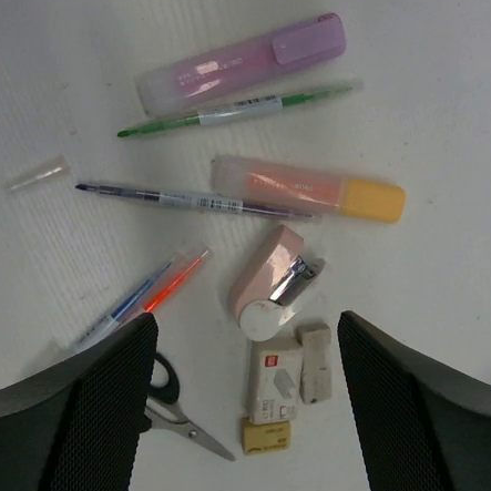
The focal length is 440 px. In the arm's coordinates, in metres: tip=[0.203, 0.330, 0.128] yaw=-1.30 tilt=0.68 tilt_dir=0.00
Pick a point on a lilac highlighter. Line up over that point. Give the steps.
Lilac highlighter: at (242, 64)
Spot straight below the gripper: (207, 243)
Gap right in the picture ≈ 0.020 m
Gap up in the picture ≈ 0.099 m
Picture right, in the arm's axes = (cos(yaw), sin(yaw)) = (cos(-1.30), sin(-1.30)) = (0.267, -0.964)
Picture up, in the arm's axes = (-sin(yaw), cos(yaw)) = (0.964, 0.267)
Move = gap right · picture right + gap up · picture up = 0.020 · (0.267, -0.964) + 0.099 · (0.964, 0.267) = (0.101, 0.007) m
Target = tip + move = (0.203, 0.330) + (0.101, 0.007) = (0.304, 0.337) m
Distance to move = √(0.101² + 0.007²) = 0.101 m
Lined up before the move (within 0.02 m)? 0.101 ≥ 0.02, so no
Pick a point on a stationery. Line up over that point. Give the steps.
Stationery: at (307, 191)
Spot straight below the gripper: (207, 243)
Gap right in the picture ≈ 0.058 m
Gap up in the picture ≈ 0.031 m
Picture right, in the arm's axes = (cos(yaw), sin(yaw)) = (cos(-1.30), sin(-1.30)) = (0.267, -0.964)
Picture up, in the arm's axes = (-sin(yaw), cos(yaw)) = (0.964, 0.267)
Move = gap right · picture right + gap up · picture up = 0.058 · (0.267, -0.964) + 0.031 · (0.964, 0.267) = (0.045, -0.048) m
Target = tip + move = (0.203, 0.330) + (0.045, -0.048) = (0.248, 0.282) m
Distance to move = √(0.045² + (-0.048)²) = 0.066 m
Lined up before the move (within 0.02 m)? 0.066 ≥ 0.02, so no
